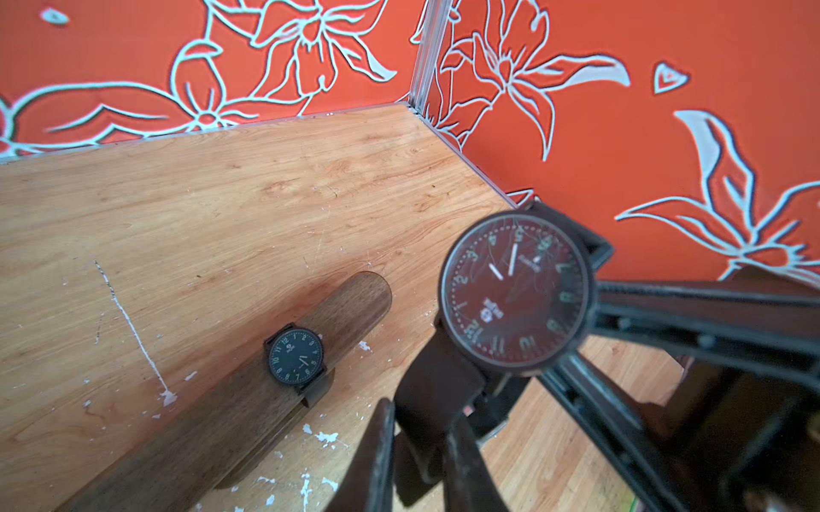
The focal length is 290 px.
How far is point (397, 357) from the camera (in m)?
0.28
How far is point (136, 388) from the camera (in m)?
0.25
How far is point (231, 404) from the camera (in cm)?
18.1
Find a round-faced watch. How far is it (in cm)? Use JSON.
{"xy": [294, 345], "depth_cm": 20.2}
